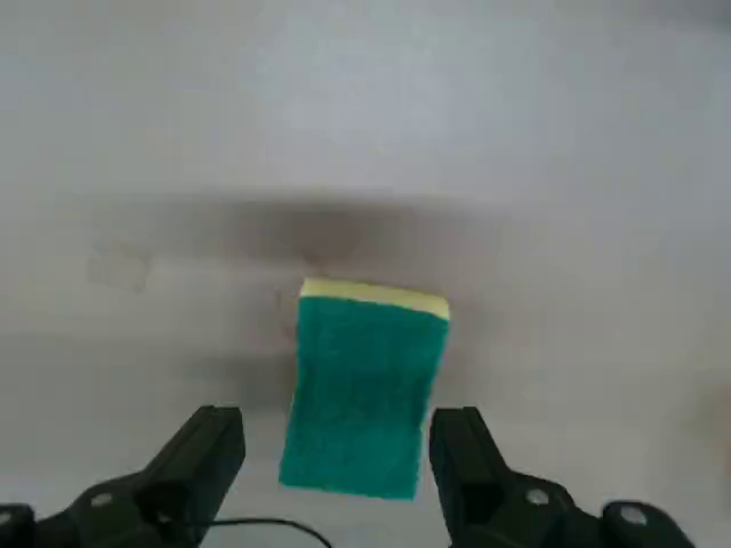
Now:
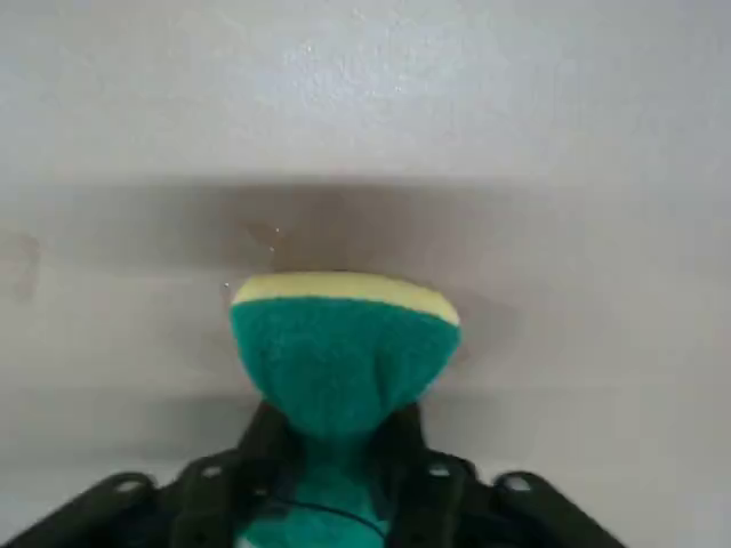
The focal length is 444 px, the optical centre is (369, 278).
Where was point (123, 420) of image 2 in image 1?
[200, 381]
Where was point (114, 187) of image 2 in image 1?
[207, 210]
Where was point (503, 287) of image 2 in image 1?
[484, 288]
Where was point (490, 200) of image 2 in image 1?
[475, 225]
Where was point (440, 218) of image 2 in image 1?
[439, 237]
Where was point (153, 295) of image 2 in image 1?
[229, 288]
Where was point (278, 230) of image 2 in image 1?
[321, 243]
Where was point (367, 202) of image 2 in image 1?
[386, 225]
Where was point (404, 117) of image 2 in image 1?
[415, 165]
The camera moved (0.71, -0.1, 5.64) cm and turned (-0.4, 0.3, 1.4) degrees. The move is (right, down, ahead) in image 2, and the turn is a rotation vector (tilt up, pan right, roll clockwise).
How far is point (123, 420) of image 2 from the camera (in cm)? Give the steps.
Same point in image 1: (200, 381)
Lens distortion: small
With the camera's turn undone = (200, 381) rotated by (0.4, -0.3, -1.4) degrees = (200, 382)
Disparity in x = 200 - 123 = 77 px
Pixels from centre = 200 - 369 = -169 px
Depth = (focal length × move right - pixels from centre × move ahead) / disparity = (444 × 0.71 - (-169) × 5.64) / 77 = (315.24 - (-953.16)) / 77 = 1268.4 / 77 = 16.5 cm
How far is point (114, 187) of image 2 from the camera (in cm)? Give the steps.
Same point in image 1: (207, 210)
Lens distortion: small
With the camera's turn undone = (207, 210) rotated by (0.4, -0.3, -1.4) degrees = (203, 211)
Disparity in x = 203 - 114 = 89 px
Pixels from centre = 203 - 369 = -166 px
Depth = (focal length × move right - pixels from centre × move ahead) / disparity = (444 × 0.71 - (-166) × 5.64) / 89 = (315.24 - (-936.24)) / 89 = 1251.48 / 89 = 14.1 cm
